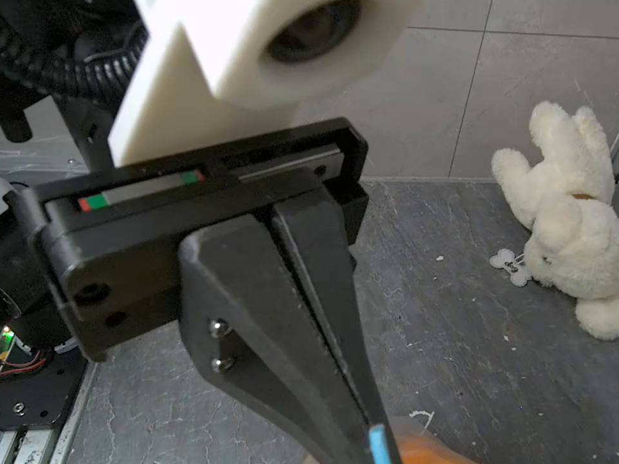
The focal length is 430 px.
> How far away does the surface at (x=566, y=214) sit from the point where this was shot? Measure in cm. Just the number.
42.9
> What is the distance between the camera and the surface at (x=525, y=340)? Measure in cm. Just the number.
43.9
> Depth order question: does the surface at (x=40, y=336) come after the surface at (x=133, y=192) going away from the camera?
yes
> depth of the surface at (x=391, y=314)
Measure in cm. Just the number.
47.6
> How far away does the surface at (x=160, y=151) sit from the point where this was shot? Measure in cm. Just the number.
12.8
